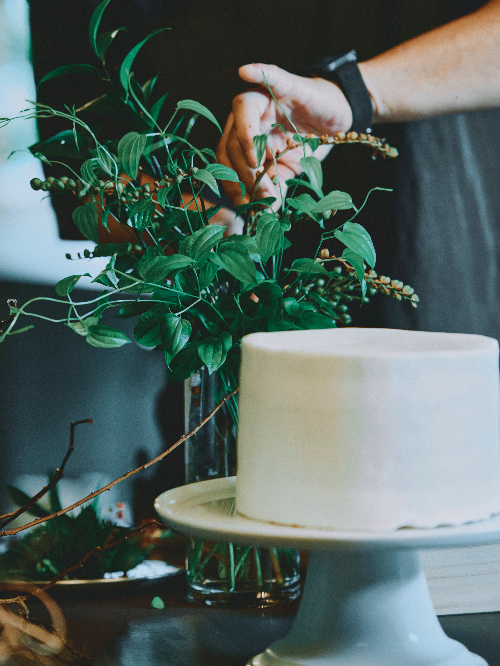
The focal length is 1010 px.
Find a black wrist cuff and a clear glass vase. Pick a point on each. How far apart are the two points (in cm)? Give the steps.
Black wrist cuff: pixel (349, 87), depth ≈ 91.8 cm
Clear glass vase: pixel (216, 557), depth ≈ 82.7 cm
Gap in the image plane ≈ 42.4 cm
Depth gap = 91.8 - 82.7 = 9.1 cm
Straight-line distance = sqrt(gap in the image plane^2 + depth gap^2) = sqrt(42.4^2 + 9.1^2) = 43.4 cm
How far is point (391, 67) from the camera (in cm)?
92.6
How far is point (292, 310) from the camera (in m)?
0.772
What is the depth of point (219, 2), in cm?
93.7
